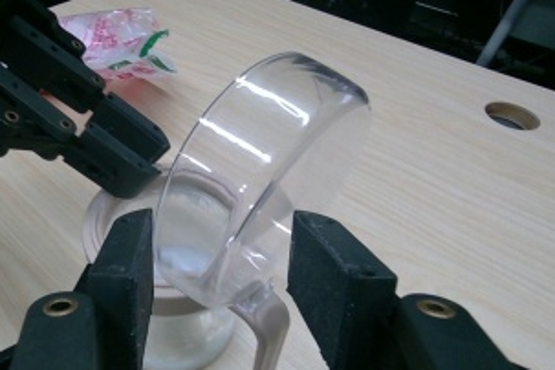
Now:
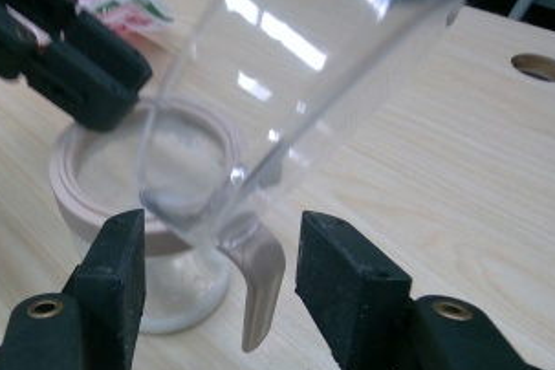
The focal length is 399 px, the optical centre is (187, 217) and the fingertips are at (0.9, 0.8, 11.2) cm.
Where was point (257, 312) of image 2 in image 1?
[265, 361]
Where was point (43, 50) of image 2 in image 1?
[81, 136]
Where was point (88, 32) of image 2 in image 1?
[114, 111]
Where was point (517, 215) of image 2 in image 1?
[491, 258]
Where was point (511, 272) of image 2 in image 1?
[487, 313]
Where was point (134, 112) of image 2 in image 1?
[154, 182]
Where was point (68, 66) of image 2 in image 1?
[103, 149]
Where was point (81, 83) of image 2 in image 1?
[113, 162]
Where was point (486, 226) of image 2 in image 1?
[464, 269]
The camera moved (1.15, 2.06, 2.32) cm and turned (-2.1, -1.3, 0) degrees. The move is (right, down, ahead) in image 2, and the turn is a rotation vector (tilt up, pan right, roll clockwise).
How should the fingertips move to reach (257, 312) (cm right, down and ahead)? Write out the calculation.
Match in image 1: (265, 361)
Lens distortion: small
Corrected for the turn = (265, 361) rotated by (2.1, 1.3, 0) degrees = (273, 345)
Parallax in y = 345 - 312 = 33 px
Pixels from centre = 345 - 217 = 128 px
Depth = (focal length * move down - pixels from centre * move ahead) / parallax = (399 * 2.06 - 128 * 2.32) / 33 = (821.94 - 296.96) / 33 = 524.98 / 33 = 15.9 cm
Right of the camera = (x - centre x) * depth / focal length = (257 - 187) * 15.9 / 399 = 2.8 cm
Down from the camera = (y - centre y) * depth / focal length = (312 - 217) * 15.9 / 399 = 3.8 cm
Offset = (right, down, depth) - fingertips = (2.8, 3.8, 15.9) - (0.9, 0.8, 11.2) = (1.9, 3.0, 4.7) cm
Between the fingers? no
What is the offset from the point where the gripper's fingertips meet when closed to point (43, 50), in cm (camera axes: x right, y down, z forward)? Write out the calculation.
Match in image 1: (81, 136)
Lens distortion: small
Corrected for the turn = (81, 136) rotated by (2.1, 1.3, 0) degrees = (90, 121)
Parallax in y = 121 - 50 = 71 px
Pixels from centre = 121 - 217 = -96 px
Depth = (focal length * move down - pixels from centre * move ahead) / parallax = (399 * 2.06 - (-96) * 2.32) / 71 = (821.94 - (-222.72)) / 71 = 1044.66 / 71 = 14.7 cm
Right of the camera = (x - centre x) * depth / focal length = (43 - 187) * 14.7 / 399 = -5.3 cm
Down from the camera = (y - centre y) * depth / focal length = (50 - 217) * 14.7 / 399 = -6.2 cm
Offset = (right, down, depth) - fingertips = (-5.3, -6.2, 14.7) - (0.9, 0.8, 11.2) = (-6.2, -7.0, 3.5) cm
Between the fingers? no
